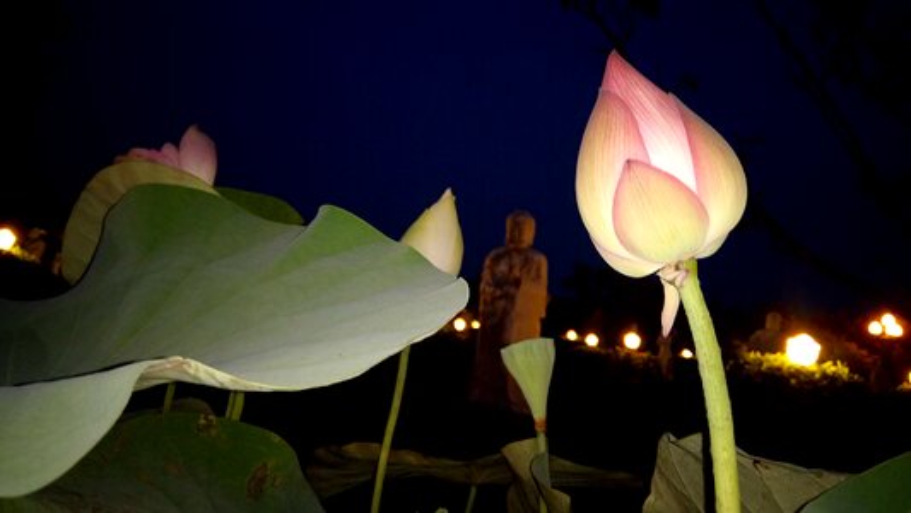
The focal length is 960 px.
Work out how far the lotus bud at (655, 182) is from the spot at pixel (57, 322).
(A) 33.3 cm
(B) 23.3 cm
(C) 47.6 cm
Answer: A
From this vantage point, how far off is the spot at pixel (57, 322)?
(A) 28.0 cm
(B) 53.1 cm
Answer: B
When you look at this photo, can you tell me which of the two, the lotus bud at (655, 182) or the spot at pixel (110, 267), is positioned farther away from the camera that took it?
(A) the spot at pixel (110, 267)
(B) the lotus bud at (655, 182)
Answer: A
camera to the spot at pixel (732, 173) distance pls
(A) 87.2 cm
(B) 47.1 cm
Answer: B
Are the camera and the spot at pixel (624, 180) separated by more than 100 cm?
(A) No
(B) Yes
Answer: A
